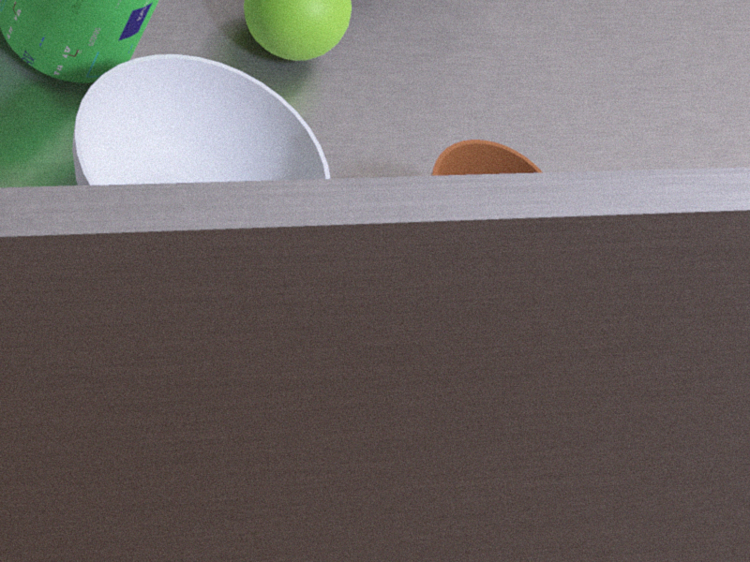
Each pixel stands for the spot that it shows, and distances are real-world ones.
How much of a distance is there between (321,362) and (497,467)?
0.488 ft

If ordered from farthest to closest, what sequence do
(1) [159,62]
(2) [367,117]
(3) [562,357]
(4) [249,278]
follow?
(2) [367,117], (1) [159,62], (3) [562,357], (4) [249,278]

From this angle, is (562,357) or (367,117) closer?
(562,357)

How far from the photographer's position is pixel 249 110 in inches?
71.49

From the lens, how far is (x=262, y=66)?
1.902 metres

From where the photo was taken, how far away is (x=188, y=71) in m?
1.803

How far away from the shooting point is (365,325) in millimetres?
1096

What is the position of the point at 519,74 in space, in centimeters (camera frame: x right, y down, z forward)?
(9.7, -13.9, 198.9)

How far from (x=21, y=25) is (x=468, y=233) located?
79.6cm

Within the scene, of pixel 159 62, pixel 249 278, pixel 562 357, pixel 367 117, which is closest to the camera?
pixel 249 278

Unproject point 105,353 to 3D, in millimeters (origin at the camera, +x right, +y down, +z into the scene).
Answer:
(-96, 26, 1054)

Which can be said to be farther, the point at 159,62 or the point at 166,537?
the point at 159,62

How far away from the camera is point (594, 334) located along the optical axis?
1159 mm

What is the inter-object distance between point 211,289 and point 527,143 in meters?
0.930

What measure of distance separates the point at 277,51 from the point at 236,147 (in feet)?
0.311

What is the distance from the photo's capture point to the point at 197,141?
1822mm

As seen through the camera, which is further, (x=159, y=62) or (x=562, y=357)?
(x=159, y=62)

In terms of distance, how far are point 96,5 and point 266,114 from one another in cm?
12.6

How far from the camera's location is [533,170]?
182.5cm

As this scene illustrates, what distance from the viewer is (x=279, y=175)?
1812 millimetres

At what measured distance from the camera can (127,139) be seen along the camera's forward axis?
1.801m

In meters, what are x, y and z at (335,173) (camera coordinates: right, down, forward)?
(-0.025, -0.068, 1.870)

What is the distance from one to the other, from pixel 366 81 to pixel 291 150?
0.456 feet
